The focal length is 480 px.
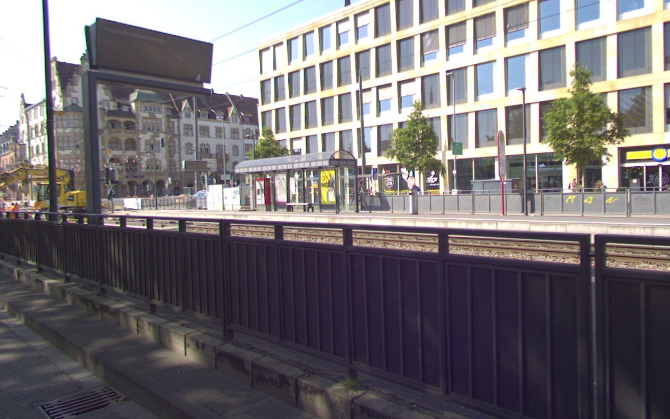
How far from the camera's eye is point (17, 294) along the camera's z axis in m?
7.51

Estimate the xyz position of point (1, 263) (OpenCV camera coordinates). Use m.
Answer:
(-6.43, 1.01, 9.85)

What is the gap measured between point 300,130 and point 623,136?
3537 centimetres

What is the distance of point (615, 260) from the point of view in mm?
9297

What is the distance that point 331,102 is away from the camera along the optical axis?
51.2 meters

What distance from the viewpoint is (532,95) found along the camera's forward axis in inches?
1371

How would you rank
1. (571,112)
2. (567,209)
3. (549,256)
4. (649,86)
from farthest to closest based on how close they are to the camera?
(649,86) → (571,112) → (567,209) → (549,256)

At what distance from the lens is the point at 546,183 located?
5267 cm

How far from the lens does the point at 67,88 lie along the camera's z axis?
82900mm

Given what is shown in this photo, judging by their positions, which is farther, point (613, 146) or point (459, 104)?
point (459, 104)

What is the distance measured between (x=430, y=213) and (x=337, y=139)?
1223 inches

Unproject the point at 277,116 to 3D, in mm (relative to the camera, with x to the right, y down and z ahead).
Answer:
(-6915, -10974, 58929)

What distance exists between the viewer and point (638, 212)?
1467 centimetres

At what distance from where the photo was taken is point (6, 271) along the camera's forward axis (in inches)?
358

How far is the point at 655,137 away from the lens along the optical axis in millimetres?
29112

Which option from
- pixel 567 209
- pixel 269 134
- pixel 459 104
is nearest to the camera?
pixel 567 209

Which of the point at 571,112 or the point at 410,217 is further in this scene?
the point at 571,112

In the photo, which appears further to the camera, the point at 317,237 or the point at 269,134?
the point at 269,134

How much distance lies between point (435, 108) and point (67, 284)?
38014 mm

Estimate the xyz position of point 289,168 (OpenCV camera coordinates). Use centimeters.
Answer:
(-229, -201, 2467)

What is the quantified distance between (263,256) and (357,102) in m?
41.6

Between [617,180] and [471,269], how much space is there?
3021cm

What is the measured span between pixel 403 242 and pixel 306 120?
41868 millimetres
